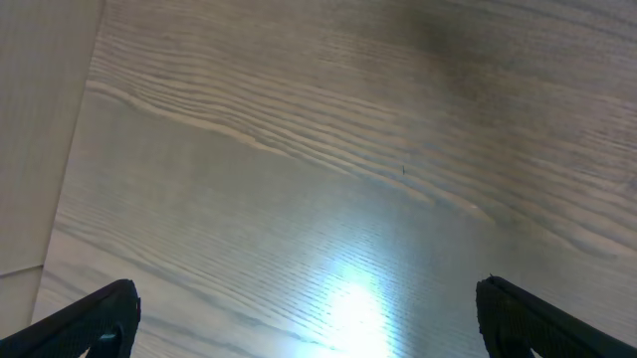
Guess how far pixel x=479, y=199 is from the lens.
Somewhere near 31.6 centimeters.

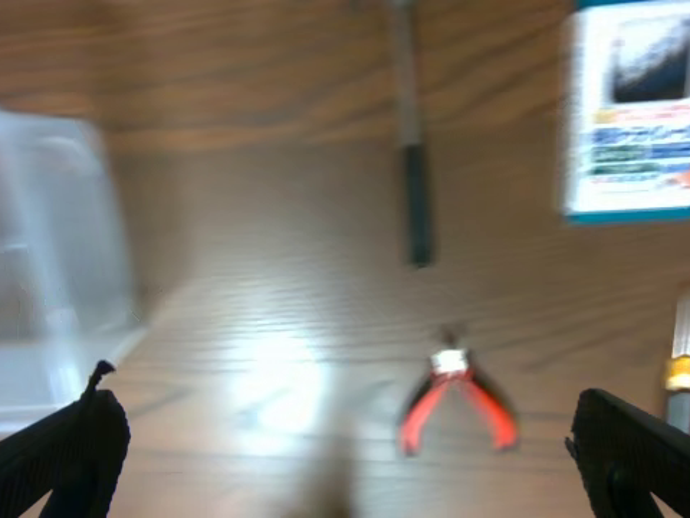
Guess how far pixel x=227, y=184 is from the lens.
Somewhere near 32.2 centimeters.

